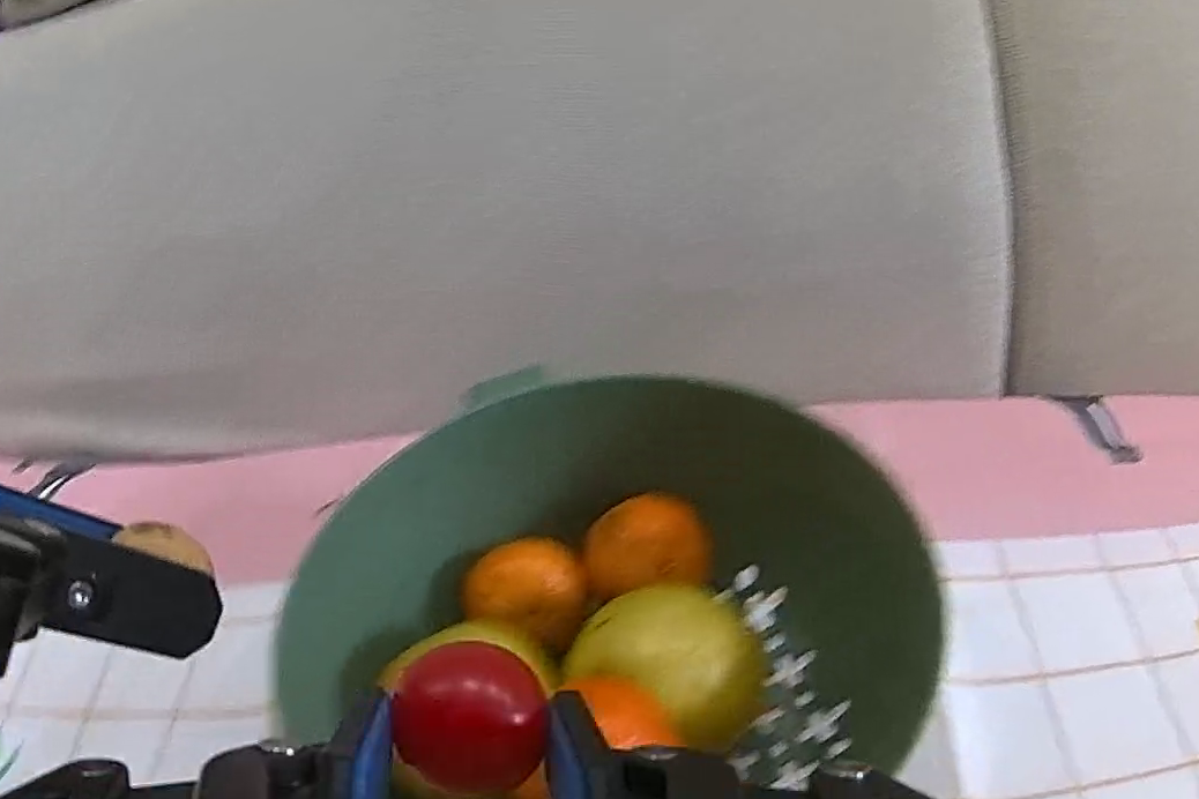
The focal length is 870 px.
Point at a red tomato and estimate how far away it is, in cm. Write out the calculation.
Location: (469, 715)
Edges: (464, 795), (473, 644)
Apparent size = sqrt((473 - 464)^2 + (795 - 644)^2) = 151 px
Real size ≈ 2.3 cm
Distance from the camera = focal length * real size / apparent size = 870 * 2.3 / 151 = 13.3 cm
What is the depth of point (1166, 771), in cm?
20.3
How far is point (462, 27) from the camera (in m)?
0.374
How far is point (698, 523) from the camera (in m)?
0.295
